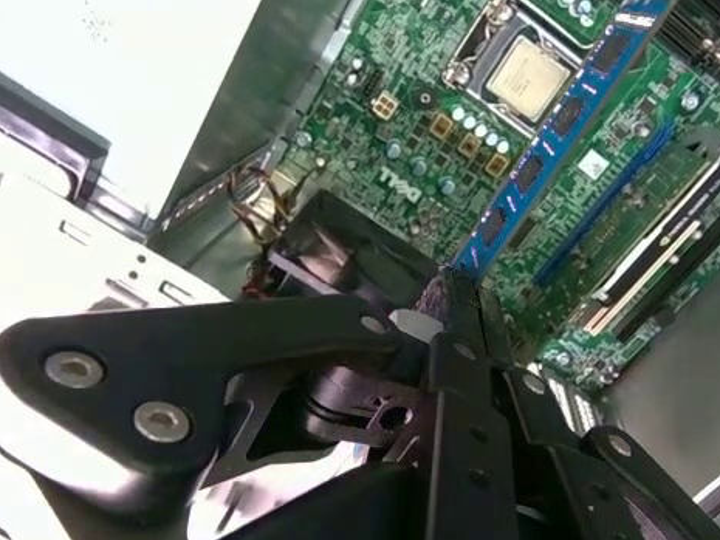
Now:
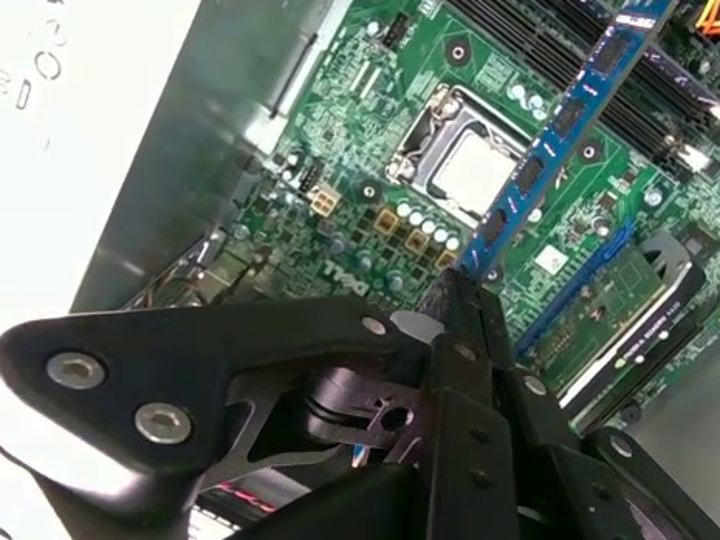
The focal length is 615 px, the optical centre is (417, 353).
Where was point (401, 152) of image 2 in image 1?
[458, 58]
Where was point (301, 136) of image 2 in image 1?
[363, 44]
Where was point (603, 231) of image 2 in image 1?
[643, 133]
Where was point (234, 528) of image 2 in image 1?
hidden
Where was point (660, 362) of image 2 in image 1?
[692, 264]
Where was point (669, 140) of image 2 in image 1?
[707, 43]
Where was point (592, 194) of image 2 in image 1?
[633, 99]
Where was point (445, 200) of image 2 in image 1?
[497, 104]
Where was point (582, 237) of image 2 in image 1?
[623, 142]
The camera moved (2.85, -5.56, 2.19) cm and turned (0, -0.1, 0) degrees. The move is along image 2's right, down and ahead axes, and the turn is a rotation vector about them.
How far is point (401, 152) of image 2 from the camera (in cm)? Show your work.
Match in image 1: (458, 58)
Lens distortion: small
Corrected for the turn = (458, 58) rotated by (0, 0.1, 0) degrees = (459, 58)
Shift in y = 58 - 152 = -94 px
Pixels from centre = 58 - 353 = -295 px
Depth = (focal length × move down - pixels from centre × move ahead) / shift = (615 × (-5.56) - (-295) × 2.19) / (-94) = (-3419.4 - (-646.05)) / (-94) = -2773.35 / (-94) = 29.5 cm
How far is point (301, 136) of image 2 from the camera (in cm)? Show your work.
Match in image 1: (363, 44)
Lens distortion: small
Corrected for the turn = (363, 44) rotated by (0, 0.1, 0) degrees = (364, 44)
Shift in y = 44 - 136 = -92 px
Pixels from centre = 44 - 353 = -309 px
Depth = (focal length × move down - pixels from centre × move ahead) / shift = (615 × (-5.56) - (-309) × 2.19) / (-92) = (-3419.4 - (-676.71)) / (-92) = -2742.69 / (-92) = 29.8 cm
